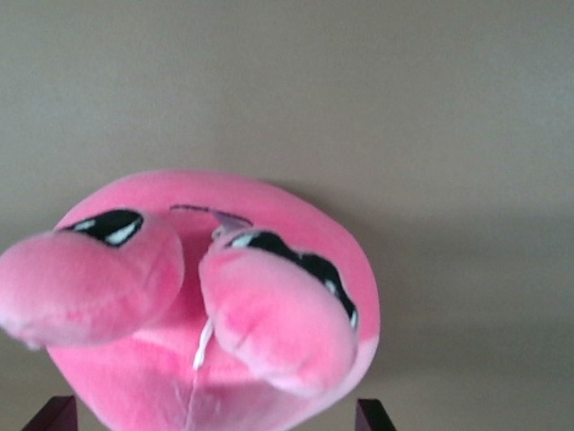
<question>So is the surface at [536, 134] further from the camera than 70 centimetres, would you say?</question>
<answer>No</answer>
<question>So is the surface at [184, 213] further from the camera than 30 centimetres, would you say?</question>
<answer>No</answer>
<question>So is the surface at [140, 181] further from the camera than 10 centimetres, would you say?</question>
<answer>Yes</answer>
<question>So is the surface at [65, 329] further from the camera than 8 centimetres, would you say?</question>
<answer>Yes</answer>
